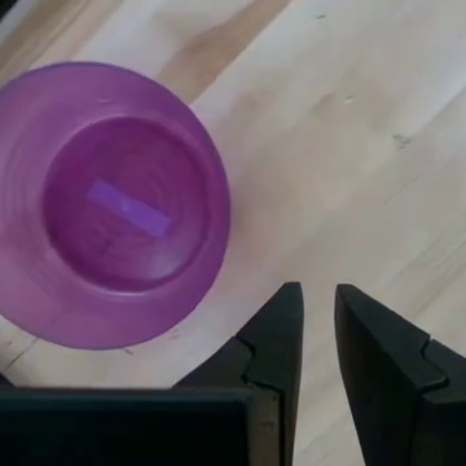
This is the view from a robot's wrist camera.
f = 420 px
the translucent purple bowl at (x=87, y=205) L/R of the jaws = left
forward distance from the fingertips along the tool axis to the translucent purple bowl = 12.3 cm
